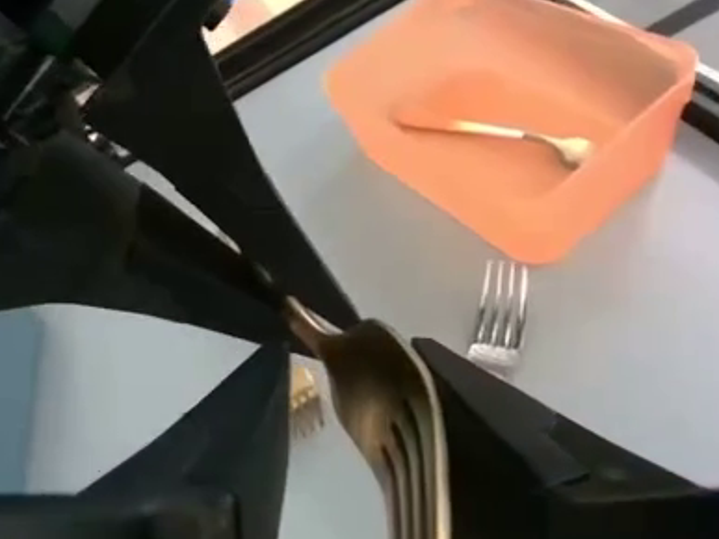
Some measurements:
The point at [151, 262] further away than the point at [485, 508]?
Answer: yes
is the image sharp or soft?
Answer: It's a bit soft and blurry overall.
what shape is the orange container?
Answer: roughly rectangular, rounded corners
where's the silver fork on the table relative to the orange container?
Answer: next to it, outside
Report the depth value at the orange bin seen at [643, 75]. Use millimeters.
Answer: 340 mm
